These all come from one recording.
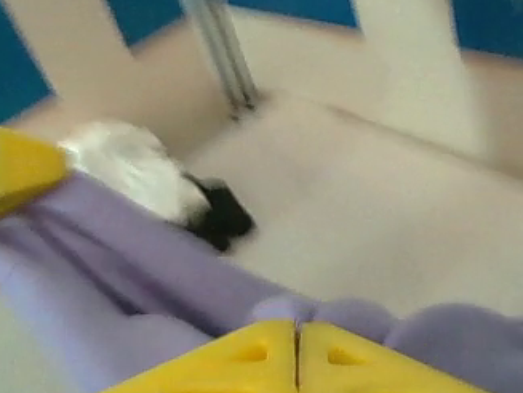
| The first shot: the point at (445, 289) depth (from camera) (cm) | 52.8 |
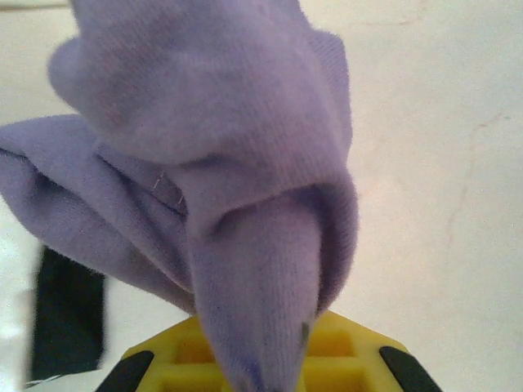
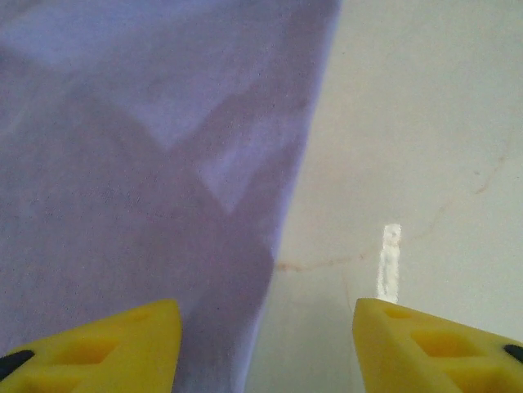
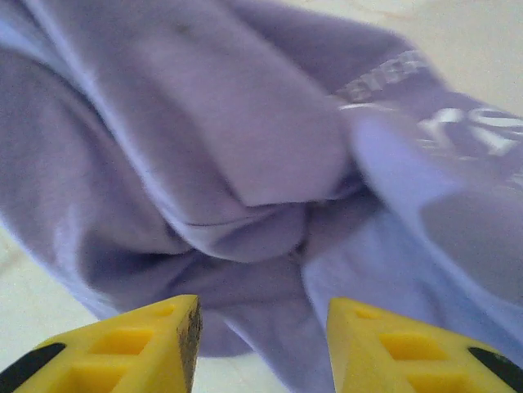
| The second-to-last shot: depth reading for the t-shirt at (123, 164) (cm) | 12.2 |
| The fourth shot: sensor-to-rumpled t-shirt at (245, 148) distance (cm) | 11.4 |
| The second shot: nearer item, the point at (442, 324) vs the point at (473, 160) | point at (442, 324) |
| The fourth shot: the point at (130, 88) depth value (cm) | 10.2 |
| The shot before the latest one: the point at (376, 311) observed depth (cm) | 8.1 |
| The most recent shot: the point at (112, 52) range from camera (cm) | 9.9 |
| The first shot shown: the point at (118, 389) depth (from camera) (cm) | 7.5 |
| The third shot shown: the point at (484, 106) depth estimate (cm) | 14.0 |
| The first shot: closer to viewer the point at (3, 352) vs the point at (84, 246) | point at (84, 246) |
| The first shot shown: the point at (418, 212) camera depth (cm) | 60.6 |
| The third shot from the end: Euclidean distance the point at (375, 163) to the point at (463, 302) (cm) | 17.5 |
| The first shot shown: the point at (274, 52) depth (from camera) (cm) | 81.7 |
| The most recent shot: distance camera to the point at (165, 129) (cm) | 10.7 |
